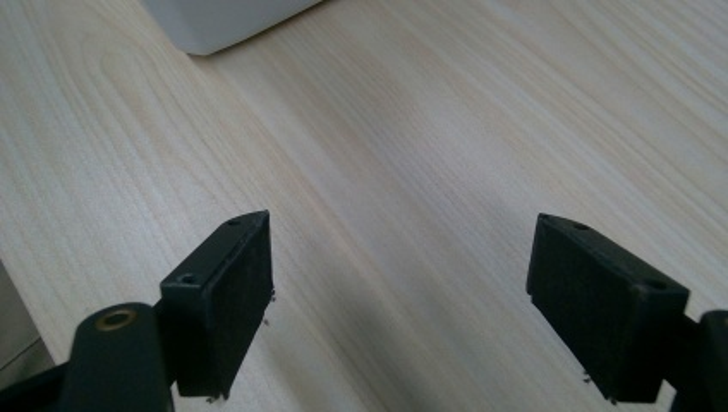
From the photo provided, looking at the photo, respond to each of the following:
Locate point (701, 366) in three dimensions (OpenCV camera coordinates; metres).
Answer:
(0.055, 0.026, 0.061)

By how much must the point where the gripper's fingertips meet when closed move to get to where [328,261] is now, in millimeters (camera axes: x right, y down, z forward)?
(-22, 15, 29)

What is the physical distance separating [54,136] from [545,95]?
21.1 cm

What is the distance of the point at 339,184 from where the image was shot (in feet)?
0.495

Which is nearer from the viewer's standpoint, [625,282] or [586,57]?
[625,282]

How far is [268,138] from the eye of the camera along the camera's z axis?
15.6 centimetres

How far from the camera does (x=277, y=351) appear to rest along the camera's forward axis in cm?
13.1

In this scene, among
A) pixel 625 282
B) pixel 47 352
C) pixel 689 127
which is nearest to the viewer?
pixel 625 282

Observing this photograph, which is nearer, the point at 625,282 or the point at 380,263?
the point at 625,282

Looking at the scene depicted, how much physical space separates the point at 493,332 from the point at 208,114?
143 mm

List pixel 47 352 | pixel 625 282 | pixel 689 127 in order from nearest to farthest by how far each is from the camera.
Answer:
pixel 625 282 → pixel 47 352 → pixel 689 127

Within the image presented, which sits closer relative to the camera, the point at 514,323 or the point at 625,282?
the point at 625,282

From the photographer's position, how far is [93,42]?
167mm

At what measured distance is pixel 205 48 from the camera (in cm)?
15.5

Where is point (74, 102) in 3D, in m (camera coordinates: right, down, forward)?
(-0.123, -0.044, 0.158)

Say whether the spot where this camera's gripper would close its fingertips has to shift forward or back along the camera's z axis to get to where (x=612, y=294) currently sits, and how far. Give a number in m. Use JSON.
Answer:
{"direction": "back", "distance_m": 0.041}

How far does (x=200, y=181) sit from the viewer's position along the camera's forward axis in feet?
0.489

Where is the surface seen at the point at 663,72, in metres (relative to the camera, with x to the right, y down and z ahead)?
(0.139, -0.062, 0.172)

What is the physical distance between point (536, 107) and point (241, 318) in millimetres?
150

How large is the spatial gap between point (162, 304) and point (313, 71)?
129mm

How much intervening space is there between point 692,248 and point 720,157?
1.80 inches

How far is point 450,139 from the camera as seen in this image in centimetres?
15.9

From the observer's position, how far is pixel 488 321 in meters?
0.136

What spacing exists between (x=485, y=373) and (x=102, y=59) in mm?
205

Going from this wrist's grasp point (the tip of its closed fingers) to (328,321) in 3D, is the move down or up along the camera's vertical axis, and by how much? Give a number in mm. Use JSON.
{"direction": "down", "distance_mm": 35}

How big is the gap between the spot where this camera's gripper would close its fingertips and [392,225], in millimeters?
34

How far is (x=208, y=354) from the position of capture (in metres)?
0.066
